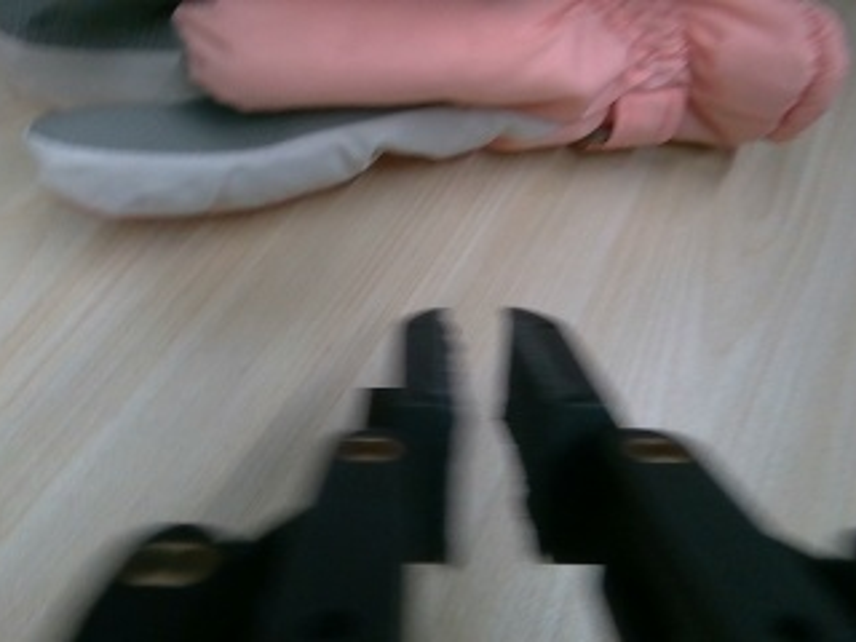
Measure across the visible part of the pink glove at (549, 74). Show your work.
Physical size ≈ 16.3 cm
Endpoints: (193, 74), (843, 74)
Size in pixels = 843 - 193 = 650 px
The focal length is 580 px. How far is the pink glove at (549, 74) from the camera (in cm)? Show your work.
Distance from the camera = focal length * physical size / size in pixels = 580 * 16.3 / 650 = 14.5 cm
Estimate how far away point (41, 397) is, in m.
0.126
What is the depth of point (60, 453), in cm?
12.2
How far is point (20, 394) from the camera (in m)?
0.126
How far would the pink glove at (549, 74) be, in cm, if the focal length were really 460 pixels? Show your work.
Distance from the camera = focal length * physical size / size in pixels = 460 * 16.3 / 650 = 11.5 cm
